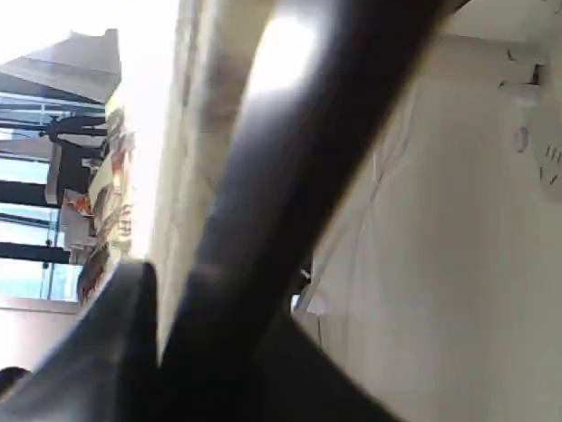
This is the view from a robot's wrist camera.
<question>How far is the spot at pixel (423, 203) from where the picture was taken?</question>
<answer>29.0 inches</answer>
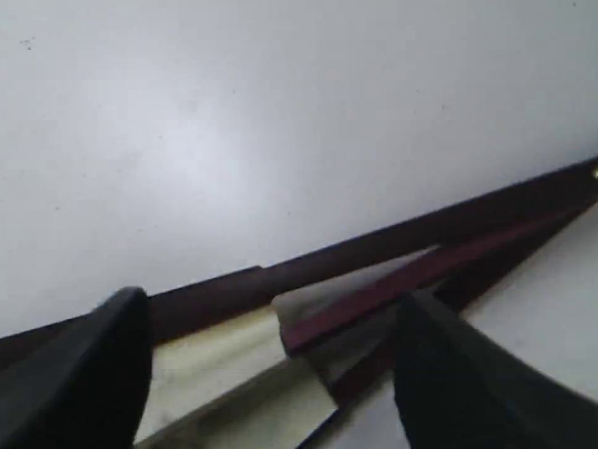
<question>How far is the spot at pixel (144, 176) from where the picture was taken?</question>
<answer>9.3 inches</answer>
